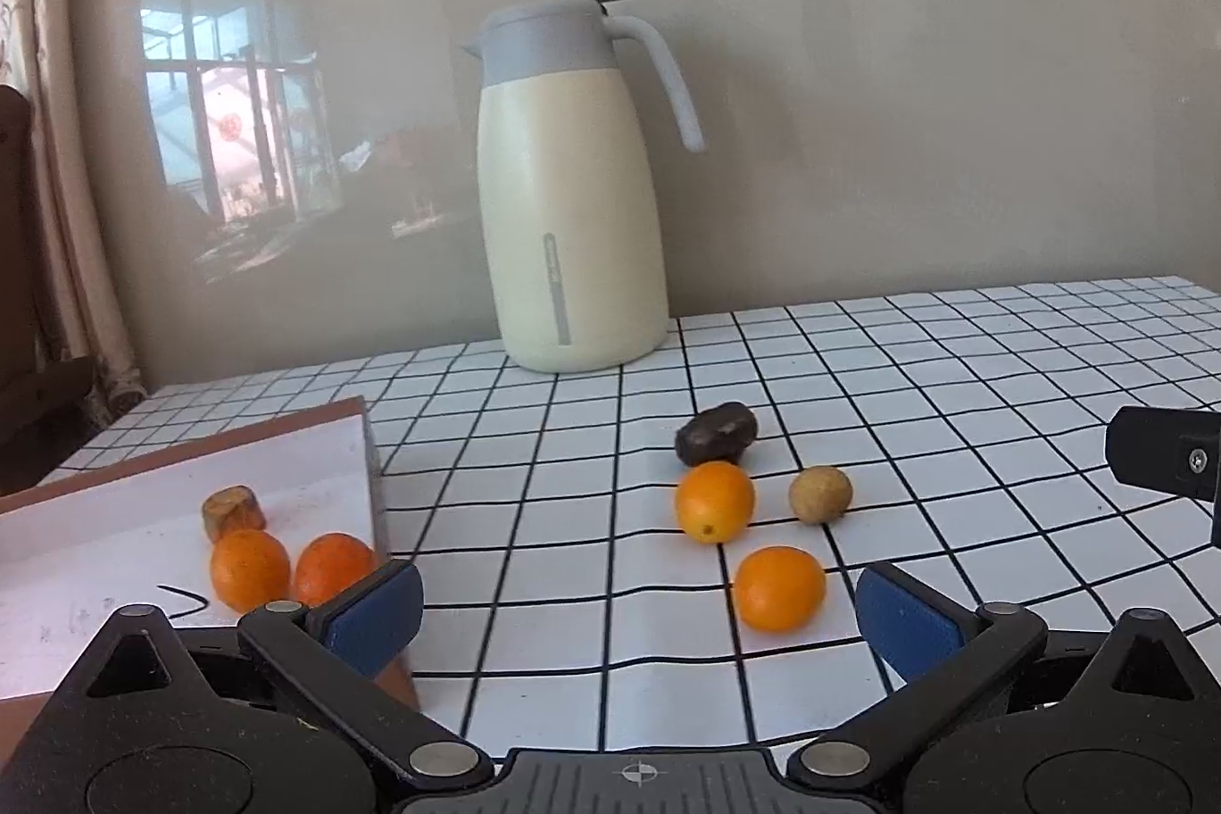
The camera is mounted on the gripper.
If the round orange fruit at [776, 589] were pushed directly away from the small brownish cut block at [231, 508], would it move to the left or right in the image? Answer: Right.
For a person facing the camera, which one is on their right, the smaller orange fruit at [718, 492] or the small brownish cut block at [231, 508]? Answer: The small brownish cut block.
